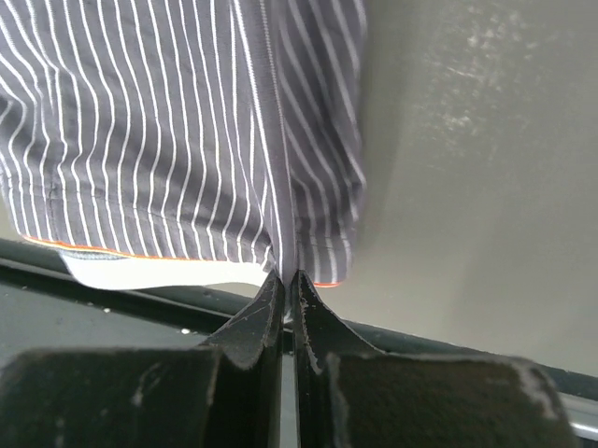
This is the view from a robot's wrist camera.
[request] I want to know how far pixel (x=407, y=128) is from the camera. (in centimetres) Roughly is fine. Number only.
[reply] 14
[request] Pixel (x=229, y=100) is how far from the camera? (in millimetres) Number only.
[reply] 142
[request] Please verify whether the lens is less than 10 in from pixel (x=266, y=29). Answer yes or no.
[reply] yes
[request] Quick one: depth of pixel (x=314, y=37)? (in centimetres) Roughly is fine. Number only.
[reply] 13
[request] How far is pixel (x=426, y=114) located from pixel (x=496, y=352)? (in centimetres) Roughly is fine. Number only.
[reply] 14
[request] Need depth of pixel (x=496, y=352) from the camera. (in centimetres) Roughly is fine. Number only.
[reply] 19
